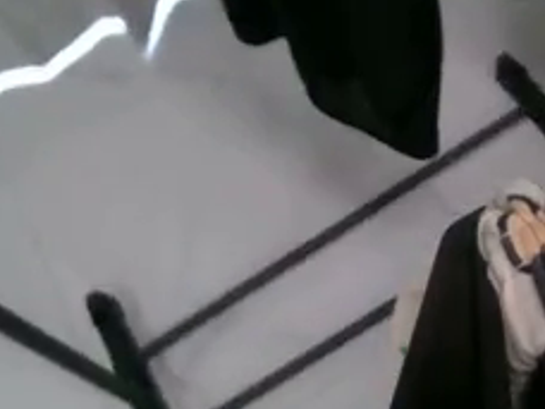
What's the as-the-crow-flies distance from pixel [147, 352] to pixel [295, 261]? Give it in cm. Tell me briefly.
Roughly 24.1 centimetres.
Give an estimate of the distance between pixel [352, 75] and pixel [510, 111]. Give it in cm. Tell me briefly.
About 51.8 centimetres.
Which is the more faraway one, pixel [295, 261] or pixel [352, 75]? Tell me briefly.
It's pixel [295, 261].
